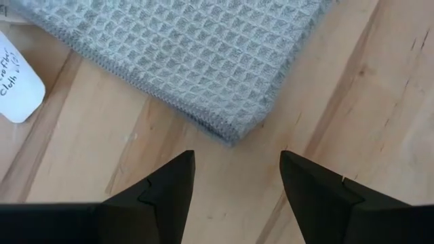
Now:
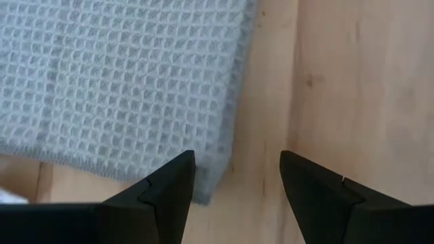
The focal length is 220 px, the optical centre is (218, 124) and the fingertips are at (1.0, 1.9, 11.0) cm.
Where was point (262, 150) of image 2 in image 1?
[294, 122]
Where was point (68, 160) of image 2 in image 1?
[103, 59]
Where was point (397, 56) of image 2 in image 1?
out of view
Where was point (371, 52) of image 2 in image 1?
[427, 63]
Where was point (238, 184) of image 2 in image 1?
[262, 143]
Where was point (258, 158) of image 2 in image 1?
[288, 128]
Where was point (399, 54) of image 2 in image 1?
out of view
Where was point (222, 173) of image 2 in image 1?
[257, 122]
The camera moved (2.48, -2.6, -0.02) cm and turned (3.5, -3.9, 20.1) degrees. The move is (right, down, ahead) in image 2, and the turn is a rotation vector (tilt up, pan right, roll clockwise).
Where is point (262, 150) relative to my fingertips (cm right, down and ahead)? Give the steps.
Match in image 1: (294, 122)
Lens distortion: small
Corrected for the turn = (294, 122) rotated by (-3.5, 3.9, -20.1) degrees = (308, 106)
Parallax in x = 308 - 262 = 46 px
Pixels from centre = 308 - 218 = 90 px
Depth = (focal length * move right - pixels from centre * move ahead) / parallax = (220 * 2.48 - 90 * (-0.02)) / 46 = (545.6 - (-1.8)) / 46 = 547.4 / 46 = 11.9 cm
Right of the camera = (x - centre x) * depth / focal length = (262 - 218) * 11.9 / 220 = 2.4 cm
Down from the camera = (y - centre y) * depth / focal length = (150 - 124) * 11.9 / 220 = 1.4 cm
From the fingertips = (right, down, depth) - fingertips = (2.4, 1.4, 11.9) - (1.0, 1.9, 11.0) = (1.4, -0.5, 0.9) cm
Between the fingers? maybe
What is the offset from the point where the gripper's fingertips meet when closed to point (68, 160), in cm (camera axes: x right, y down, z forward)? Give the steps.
Match in image 1: (103, 59)
Lens distortion: small
Corrected for the turn = (103, 59) rotated by (-3.5, 3.9, -20.1) degrees = (110, 114)
Parallax in y = 114 - 160 = -46 px
Pixels from centre = 114 - 124 = -10 px
Depth = (focal length * move down - pixels from centre * move ahead) / parallax = (220 * (-2.6) - (-10) * (-0.02)) / (-46) = (-572 - 0.2) / (-46) = -572.2 / (-46) = 12.4 cm
Right of the camera: about -8.6 cm
Down from the camera: about 2.1 cm
From the fingertips = (right, down, depth) - fingertips = (-8.6, 2.1, 12.4) - (1.0, 1.9, 11.0) = (-9.6, 0.2, 1.4) cm
Between the fingers? no
